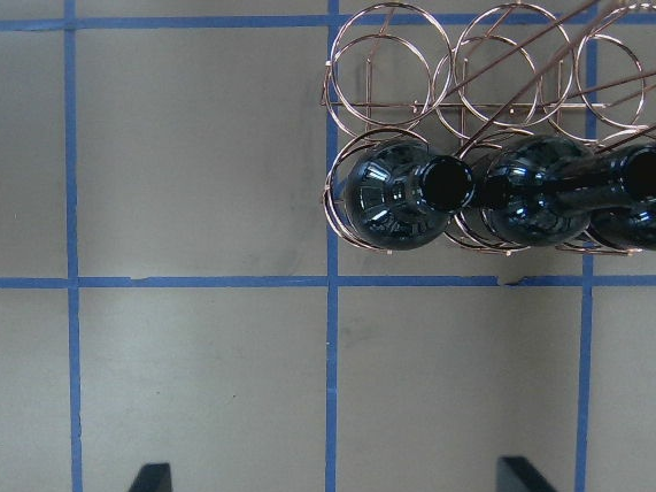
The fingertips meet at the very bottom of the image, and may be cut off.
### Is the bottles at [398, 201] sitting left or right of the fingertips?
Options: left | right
right

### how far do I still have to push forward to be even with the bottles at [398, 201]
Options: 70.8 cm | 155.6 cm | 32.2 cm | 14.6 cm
14.6 cm

